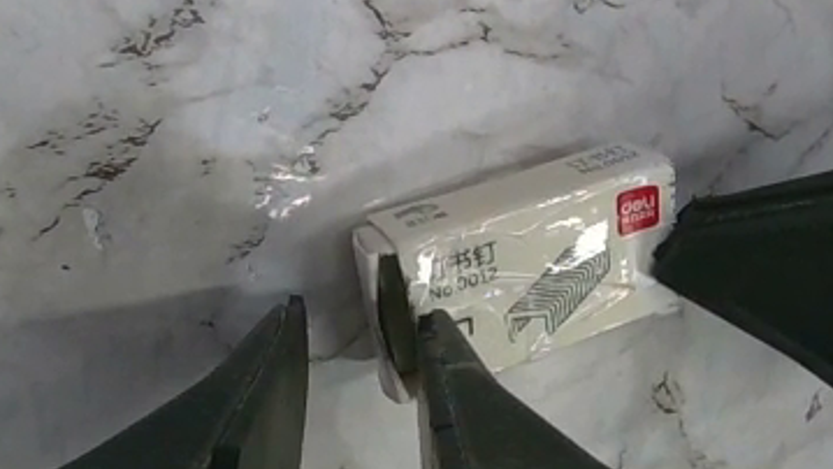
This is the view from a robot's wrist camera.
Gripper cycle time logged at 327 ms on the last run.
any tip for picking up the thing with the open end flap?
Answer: keep it level, grip gently
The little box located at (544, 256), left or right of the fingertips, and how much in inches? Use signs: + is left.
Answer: -1.3
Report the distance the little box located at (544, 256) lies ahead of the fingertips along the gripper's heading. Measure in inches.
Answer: 0.7
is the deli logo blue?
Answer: no, it's red
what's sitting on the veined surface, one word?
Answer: box
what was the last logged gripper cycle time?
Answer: 327 ms
